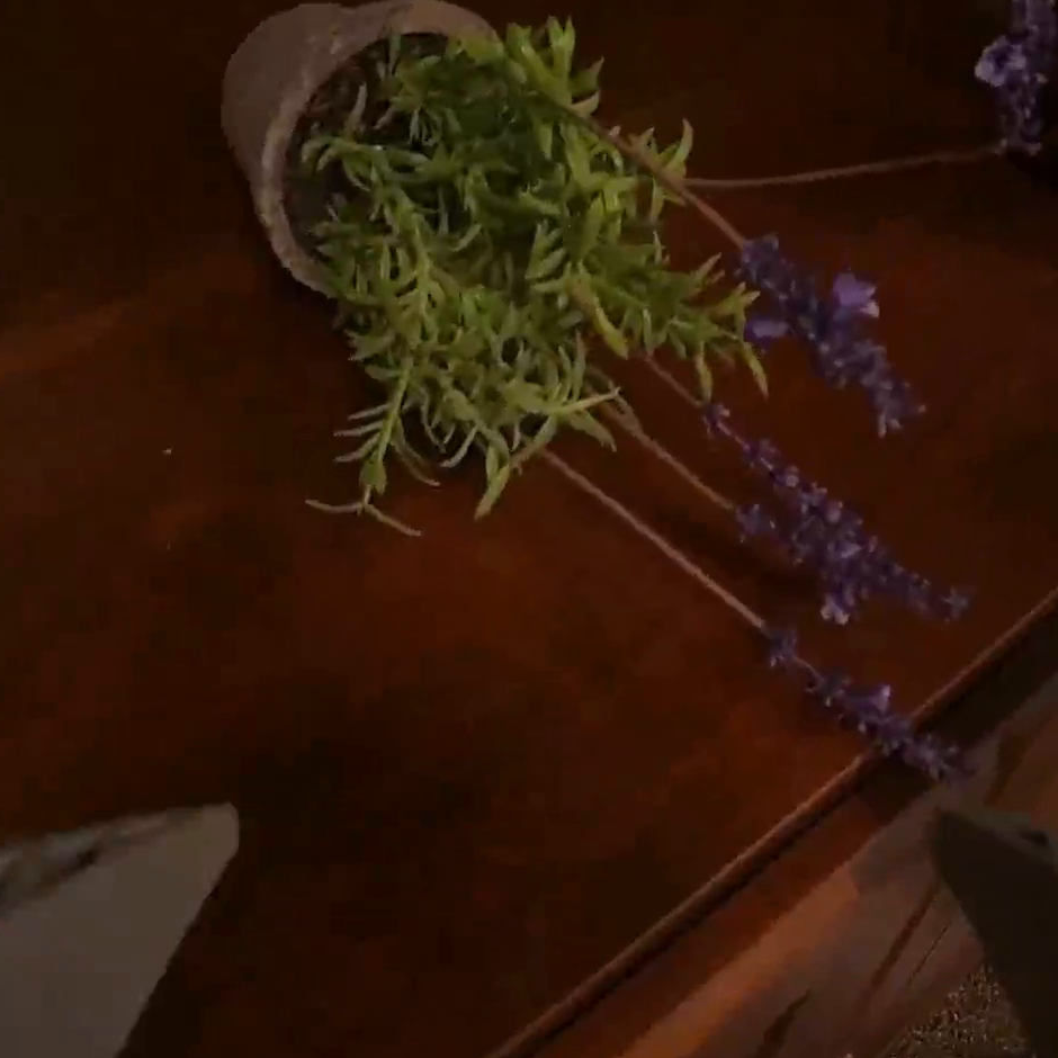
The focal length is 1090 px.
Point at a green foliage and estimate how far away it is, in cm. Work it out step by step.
Position in the image: (495, 262)
Opposite edges: (495, 39), (558, 432)
Span in pixels = √((558 − 495)² + (432 − 39)²) = 398 px
Real span ≈ 10.8 cm
Distance from the camera = focal length × real span / span in pixels = 1090 × 10.8 / 398 = 29.6 cm
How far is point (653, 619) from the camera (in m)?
0.284
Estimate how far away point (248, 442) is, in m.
0.325
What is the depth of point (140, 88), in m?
0.334
